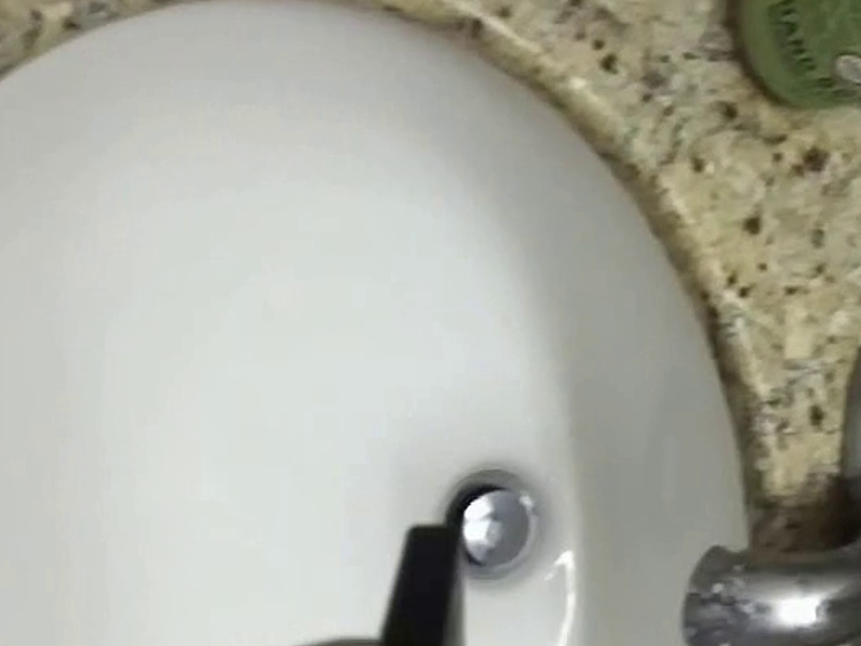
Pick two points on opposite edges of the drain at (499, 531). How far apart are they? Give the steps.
Physical size ≈ 5.1 cm
Endpoints: (478, 473), (513, 569)
Size in pixels = √((513 − 478)² + (569 − 473)²) = 102 px
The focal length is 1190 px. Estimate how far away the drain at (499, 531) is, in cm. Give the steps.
Distance from the camera = focal length × physical size / size in pixels = 1190 × 5.1 / 102 = 59.5 cm
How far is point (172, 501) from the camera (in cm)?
49.1
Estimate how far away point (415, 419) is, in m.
0.545
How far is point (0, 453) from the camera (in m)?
0.381
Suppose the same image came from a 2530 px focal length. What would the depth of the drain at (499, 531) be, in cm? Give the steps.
Distance from the camera = focal length × physical size / size in pixels = 2530 × 5.1 / 102 = 126.5 cm
